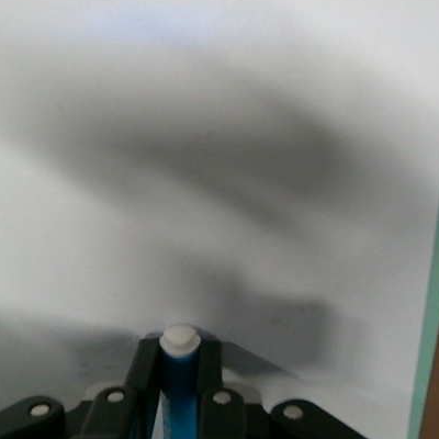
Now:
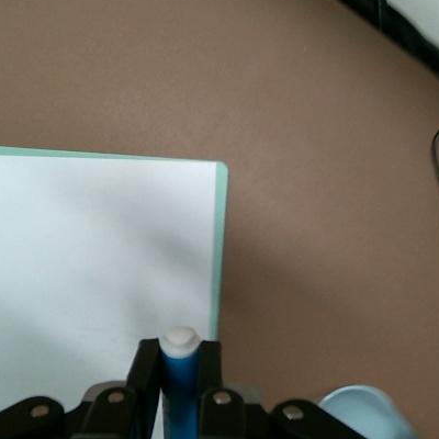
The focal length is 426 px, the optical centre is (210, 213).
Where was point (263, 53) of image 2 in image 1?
out of view
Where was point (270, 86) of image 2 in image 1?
out of view
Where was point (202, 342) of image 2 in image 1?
on the gripper
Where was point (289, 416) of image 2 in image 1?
on the gripper
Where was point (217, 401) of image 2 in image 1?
on the gripper
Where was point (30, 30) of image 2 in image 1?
out of view
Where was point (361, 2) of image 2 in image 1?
out of view
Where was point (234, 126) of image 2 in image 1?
out of view
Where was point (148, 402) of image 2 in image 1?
on the gripper
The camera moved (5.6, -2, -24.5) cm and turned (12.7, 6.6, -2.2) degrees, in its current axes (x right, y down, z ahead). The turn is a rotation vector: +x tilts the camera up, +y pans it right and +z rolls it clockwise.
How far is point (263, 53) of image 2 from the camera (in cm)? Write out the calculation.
Match in image 1: out of view, so can't triangulate
Estimated depth ≈ 37.9 cm
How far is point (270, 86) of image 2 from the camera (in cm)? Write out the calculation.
Match in image 1: out of view, so can't triangulate
Estimated depth ≈ 38.1 cm
